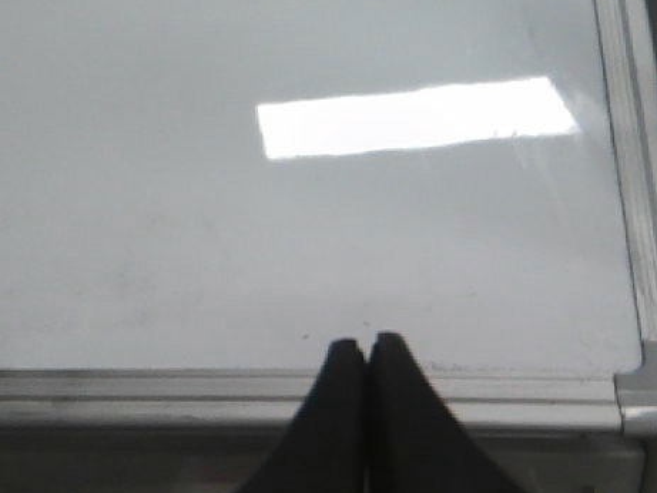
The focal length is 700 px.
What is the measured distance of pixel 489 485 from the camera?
0.239ft

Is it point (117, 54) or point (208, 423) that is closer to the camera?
point (208, 423)

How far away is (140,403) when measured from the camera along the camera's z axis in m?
0.251

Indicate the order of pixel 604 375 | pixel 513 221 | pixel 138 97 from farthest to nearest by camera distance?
1. pixel 138 97
2. pixel 513 221
3. pixel 604 375

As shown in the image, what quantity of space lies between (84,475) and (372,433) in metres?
0.272

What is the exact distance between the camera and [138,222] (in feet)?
0.903

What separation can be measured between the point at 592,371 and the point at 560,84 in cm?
11.3

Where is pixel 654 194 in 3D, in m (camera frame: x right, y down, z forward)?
(0.121, -0.019, 0.252)

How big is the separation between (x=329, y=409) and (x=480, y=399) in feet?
0.525

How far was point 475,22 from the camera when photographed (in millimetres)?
286

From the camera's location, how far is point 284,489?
2.90 inches

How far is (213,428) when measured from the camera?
0.248m

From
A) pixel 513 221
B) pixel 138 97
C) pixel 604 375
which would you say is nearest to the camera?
pixel 604 375

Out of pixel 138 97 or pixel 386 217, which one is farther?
pixel 138 97

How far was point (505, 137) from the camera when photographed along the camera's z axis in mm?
270

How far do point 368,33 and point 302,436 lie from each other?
235mm

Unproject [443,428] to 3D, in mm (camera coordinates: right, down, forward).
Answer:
(14, 22, 85)

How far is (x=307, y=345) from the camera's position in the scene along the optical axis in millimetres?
254

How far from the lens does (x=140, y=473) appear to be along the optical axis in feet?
1.063

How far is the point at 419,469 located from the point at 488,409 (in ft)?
0.555

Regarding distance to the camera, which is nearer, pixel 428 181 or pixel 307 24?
pixel 428 181

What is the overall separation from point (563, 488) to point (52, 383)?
0.212m

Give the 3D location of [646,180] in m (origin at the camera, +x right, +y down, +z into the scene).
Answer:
(0.119, -0.025, 0.254)
